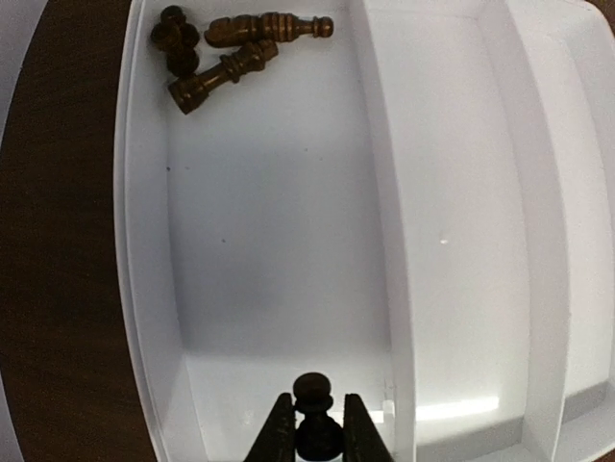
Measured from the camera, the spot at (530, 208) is 0.140 m away.
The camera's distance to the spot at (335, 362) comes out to 0.142 m.
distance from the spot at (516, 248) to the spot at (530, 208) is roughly 0.022 m
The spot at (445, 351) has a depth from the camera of 0.143 m.
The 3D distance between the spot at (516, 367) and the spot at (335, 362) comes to 0.100 m.
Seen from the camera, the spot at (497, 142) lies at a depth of 0.147 m.
